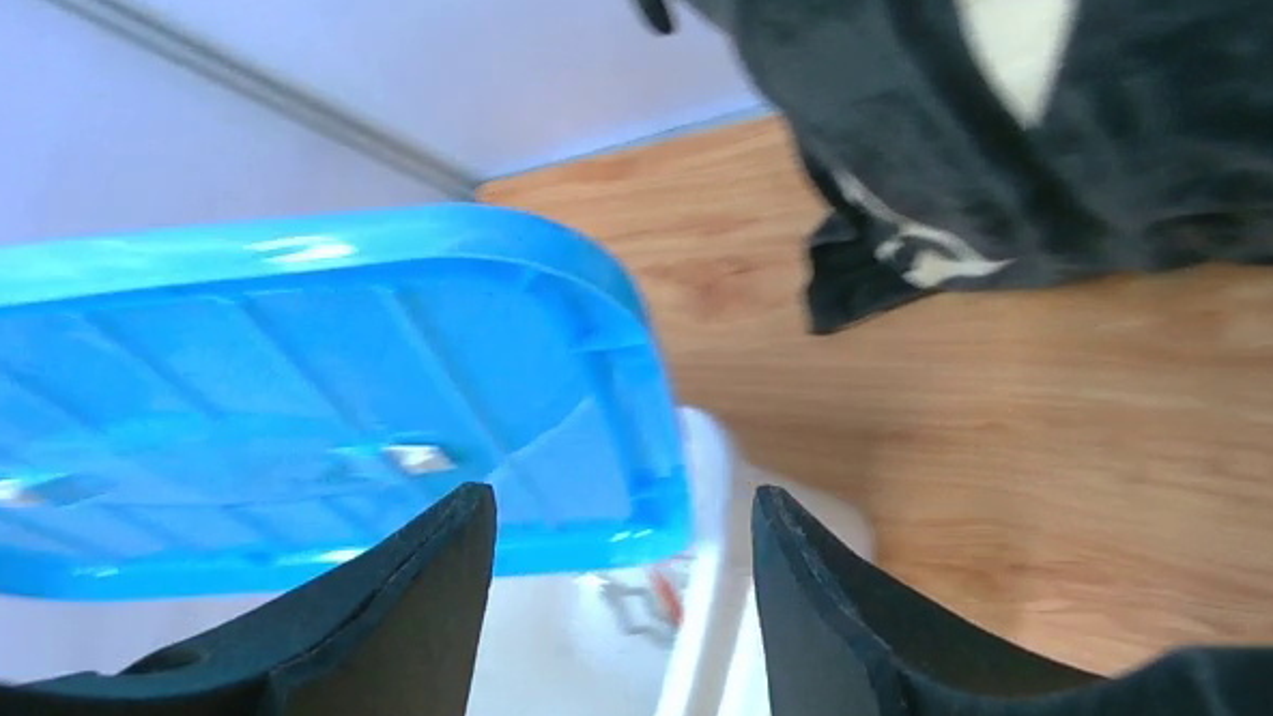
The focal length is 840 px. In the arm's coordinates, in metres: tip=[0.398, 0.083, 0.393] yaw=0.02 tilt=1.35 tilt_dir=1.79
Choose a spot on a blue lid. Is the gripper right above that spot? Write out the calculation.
Blue lid: at (218, 407)
Spot straight below the gripper: (1162, 655)
Error right in the image ≈ -0.158 m
Error up in the image ≈ 0.055 m
Image right, in the arm's axes = (cos(yaw), sin(yaw)) = (cos(0.02), sin(0.02)) = (1.000, 0.020)
Image up, in the arm's axes = (-sin(yaw), cos(yaw)) = (-0.020, 1.000)
Move = error right × image right + error up × image up = -0.158 × (1.000, 0.020) + 0.055 × (-0.020, 1.000) = (-0.159, 0.052) m
Target = tip + move = (0.398, 0.083) + (-0.159, 0.052) = (0.239, 0.135) m
Length of the move = √((-0.159)² + 0.052²) = 0.167 m
Lined up (within 0.02 m)? 0.167 ≥ 0.02, so no
